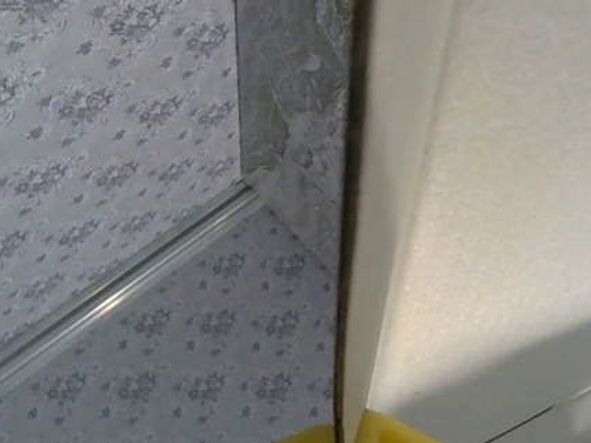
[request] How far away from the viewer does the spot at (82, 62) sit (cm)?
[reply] In this image, the depth of the spot at (82, 62) is roughly 44.9cm.
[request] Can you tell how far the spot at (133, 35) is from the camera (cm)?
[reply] Along the camera's viewing axis, the spot at (133, 35) is 46.3cm out.
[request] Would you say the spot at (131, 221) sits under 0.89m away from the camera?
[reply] Yes
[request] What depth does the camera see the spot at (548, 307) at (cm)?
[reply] From where the picture was taken, the spot at (548, 307) is about 12.7cm away.
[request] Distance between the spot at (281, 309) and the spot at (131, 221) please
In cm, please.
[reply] The spot at (131, 221) lies at a distance from the spot at (281, 309) of about 23.1cm.
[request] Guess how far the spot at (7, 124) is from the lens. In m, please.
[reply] The estimated depth of the spot at (7, 124) from the camera is 0.445m.
